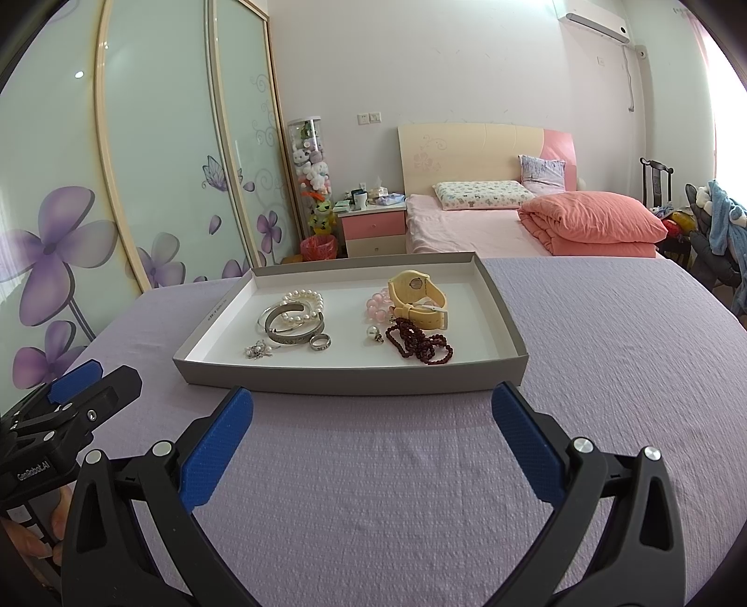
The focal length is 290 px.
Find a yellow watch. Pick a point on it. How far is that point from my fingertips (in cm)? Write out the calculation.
Where the fingertips would meet: pixel (375, 382), depth ~ 12.9 cm
Yellow watch: pixel (408, 287), depth ~ 31.5 cm
Ahead = object depth - fingertip depth = 31.5 - 12.9 = 18.6 cm
Right of the fingertips ~ 3.8 cm
Down from the fingertips ~ -5.3 cm
Total distance = sqrt(ahead**2 + right**2 + down**2) = sqrt(18.6**2 + 3.8**2 + (-5.3)**2) = 19.7 cm
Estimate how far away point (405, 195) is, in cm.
204.0
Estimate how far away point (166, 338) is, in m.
0.334
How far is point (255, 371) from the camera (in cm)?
22.0
